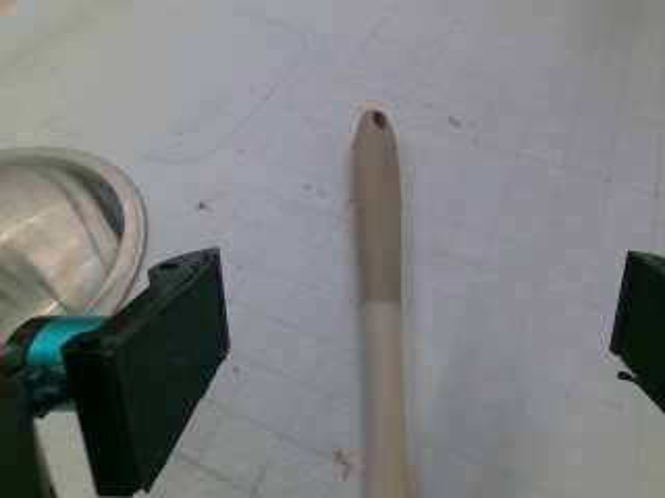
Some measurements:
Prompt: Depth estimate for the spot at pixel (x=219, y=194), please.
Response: 23.5 centimetres

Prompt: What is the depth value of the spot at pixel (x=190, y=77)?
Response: 29.4 centimetres

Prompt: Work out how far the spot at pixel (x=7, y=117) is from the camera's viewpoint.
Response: 28.0 centimetres

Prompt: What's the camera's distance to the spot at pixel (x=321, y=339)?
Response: 18.6 centimetres

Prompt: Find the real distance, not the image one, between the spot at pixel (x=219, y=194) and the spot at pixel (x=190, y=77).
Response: 10.5 centimetres

